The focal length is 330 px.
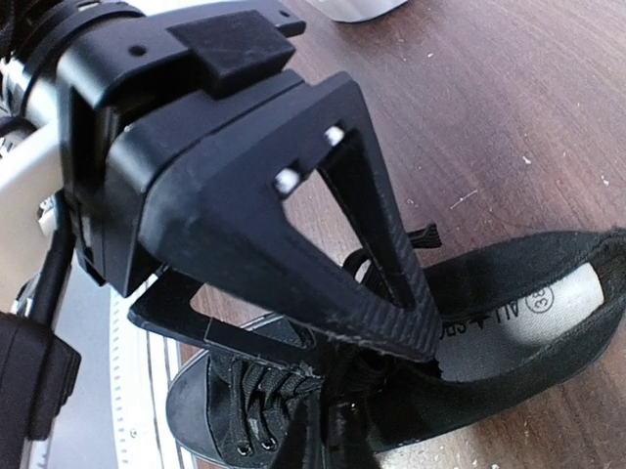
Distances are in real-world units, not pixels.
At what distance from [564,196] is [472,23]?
167 millimetres

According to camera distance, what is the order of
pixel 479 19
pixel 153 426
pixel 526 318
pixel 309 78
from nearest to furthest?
pixel 526 318 < pixel 479 19 < pixel 153 426 < pixel 309 78

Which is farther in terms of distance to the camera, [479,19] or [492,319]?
[479,19]

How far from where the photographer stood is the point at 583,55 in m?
0.15

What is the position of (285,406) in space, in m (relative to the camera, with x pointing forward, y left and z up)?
(0.134, 0.015, -0.078)

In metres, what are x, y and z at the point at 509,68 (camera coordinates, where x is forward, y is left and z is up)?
(0.182, -0.131, 0.112)

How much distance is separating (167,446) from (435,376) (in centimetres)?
23.2

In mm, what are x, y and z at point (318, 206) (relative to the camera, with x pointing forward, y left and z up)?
(227, 0, 18)

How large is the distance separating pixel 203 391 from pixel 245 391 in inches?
1.23

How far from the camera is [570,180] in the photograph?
5.52 inches

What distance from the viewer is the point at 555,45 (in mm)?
167

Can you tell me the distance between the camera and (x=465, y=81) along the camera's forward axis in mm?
198

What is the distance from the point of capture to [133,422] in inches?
9.74

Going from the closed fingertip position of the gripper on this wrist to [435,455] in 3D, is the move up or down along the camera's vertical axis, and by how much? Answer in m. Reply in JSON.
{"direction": "down", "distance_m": 0.054}

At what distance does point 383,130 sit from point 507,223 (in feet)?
0.35

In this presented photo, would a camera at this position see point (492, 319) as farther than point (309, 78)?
No

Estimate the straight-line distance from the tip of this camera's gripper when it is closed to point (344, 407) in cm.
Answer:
1.4

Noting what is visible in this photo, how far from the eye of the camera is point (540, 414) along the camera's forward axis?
0.11 meters

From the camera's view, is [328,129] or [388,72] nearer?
[328,129]

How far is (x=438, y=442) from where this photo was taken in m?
0.13

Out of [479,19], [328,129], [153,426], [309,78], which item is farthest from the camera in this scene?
[309,78]

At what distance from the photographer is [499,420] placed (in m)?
0.12

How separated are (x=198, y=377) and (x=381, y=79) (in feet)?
0.81

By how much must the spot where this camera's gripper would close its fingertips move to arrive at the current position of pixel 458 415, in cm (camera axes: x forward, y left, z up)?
(0.8, -4.9, -1.1)

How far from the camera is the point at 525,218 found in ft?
0.49

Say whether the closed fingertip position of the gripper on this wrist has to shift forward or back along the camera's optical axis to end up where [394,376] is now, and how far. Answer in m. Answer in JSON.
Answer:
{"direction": "forward", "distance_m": 0.026}
